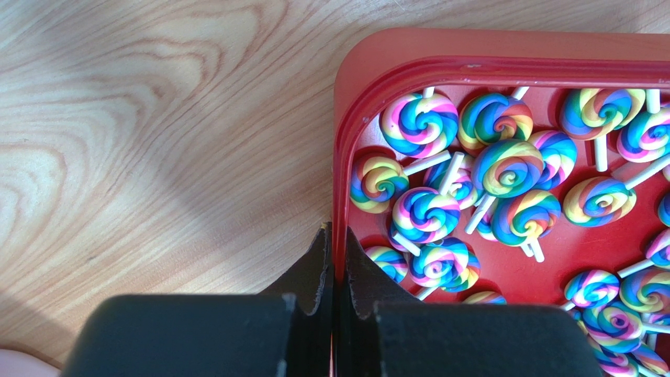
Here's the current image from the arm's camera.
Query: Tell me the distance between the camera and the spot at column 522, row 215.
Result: 14.4 cm.
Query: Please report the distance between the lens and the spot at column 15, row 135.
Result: 11.8 cm.
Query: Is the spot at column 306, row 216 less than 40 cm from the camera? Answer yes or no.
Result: Yes.
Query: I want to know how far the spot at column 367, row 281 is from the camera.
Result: 8.5 cm.
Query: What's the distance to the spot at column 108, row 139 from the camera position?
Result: 12.6 cm.
